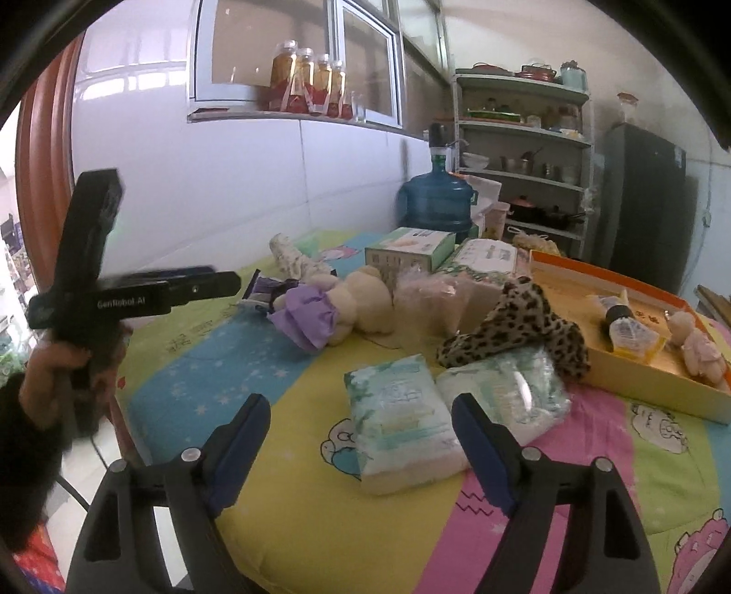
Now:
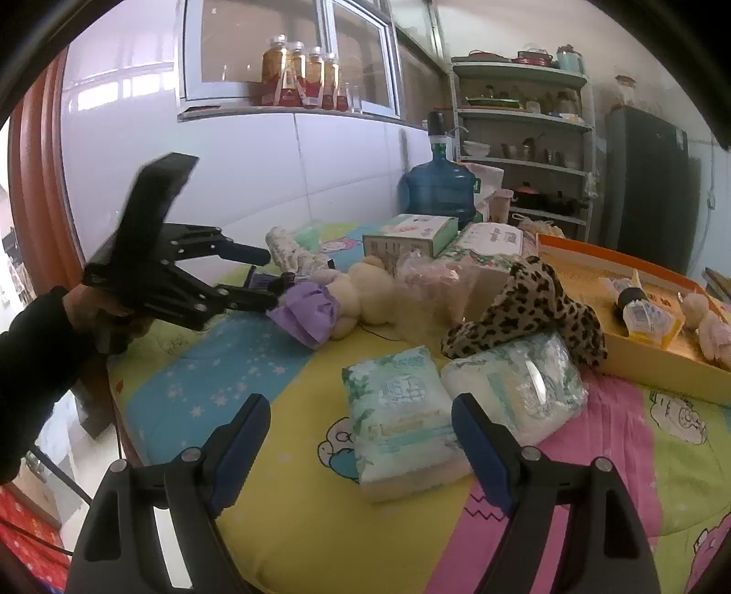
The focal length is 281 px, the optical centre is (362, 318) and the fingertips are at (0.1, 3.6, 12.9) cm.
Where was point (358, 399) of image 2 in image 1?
[359, 401]
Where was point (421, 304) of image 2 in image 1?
[419, 315]
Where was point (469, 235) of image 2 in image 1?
[466, 251]
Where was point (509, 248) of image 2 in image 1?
[503, 265]
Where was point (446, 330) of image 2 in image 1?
[441, 340]
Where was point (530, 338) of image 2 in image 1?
[518, 350]
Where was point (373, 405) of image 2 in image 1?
[374, 406]
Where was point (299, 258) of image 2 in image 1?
[302, 265]
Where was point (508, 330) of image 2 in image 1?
[499, 342]
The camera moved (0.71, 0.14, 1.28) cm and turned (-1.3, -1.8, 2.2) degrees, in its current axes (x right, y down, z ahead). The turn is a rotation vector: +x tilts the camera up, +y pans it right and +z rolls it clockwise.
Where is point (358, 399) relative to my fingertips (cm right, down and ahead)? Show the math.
Match in image 1: (359, 401)
Lens distortion: small
With the camera's turn undone = (359, 401) rotated by (1.3, 1.8, -2.2) degrees = (371, 394)
Parallax in x = 371 − 358 = 13 px
Pixels from centre = 371 − 362 = 9 px
Depth = (focal length × move right − pixels from centre × move ahead) / parallax = (281 × 0.71 − 9 × 1.28) / 13 = (199.51 − 11.52) / 13 = 187.99 / 13 = 14.5 cm
Right of the camera = (x − centre x) × depth / focal length = (358 − 362) × 14.5 / 281 = -0.2 cm
Down from the camera = (y − centre y) × depth / focal length = (399 − 318) × 14.5 / 281 = 4.2 cm
Offset = (right, down, depth) − fingertips = (-0.2, 4.2, 14.5) − (0.1, 3.6, 12.9) = (-0.3, 0.6, 1.6) cm
Between the fingers? maybe
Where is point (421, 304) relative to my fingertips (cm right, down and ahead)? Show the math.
Match in image 1: (419, 315)
Lens distortion: small
With the camera's turn undone = (419, 315) rotated by (1.3, 1.8, -2.2) degrees = (428, 306)
Parallax in x = 428 − 421 = 7 px, too small to triangulate
Estimated depth ≈ 18.4 cm
Right of the camera ≈ 4.0 cm
Down from the camera ≈ -1.0 cm
Offset = (right, down, depth) − fingertips = (4.0, -1.0, 18.4) − (0.1, 3.6, 12.9) = (3.9, -4.6, 5.5) cm
Between the fingers? no
